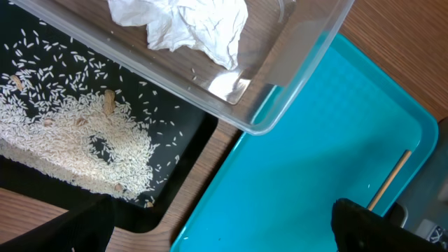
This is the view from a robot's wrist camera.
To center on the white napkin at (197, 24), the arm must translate left.
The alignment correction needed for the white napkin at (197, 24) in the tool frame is 3.2 cm to the left and 6.4 cm up.
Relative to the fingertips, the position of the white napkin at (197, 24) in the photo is higher.
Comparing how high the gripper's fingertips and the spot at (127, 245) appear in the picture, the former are higher.
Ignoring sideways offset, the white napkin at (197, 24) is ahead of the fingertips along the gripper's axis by 21.6 cm.
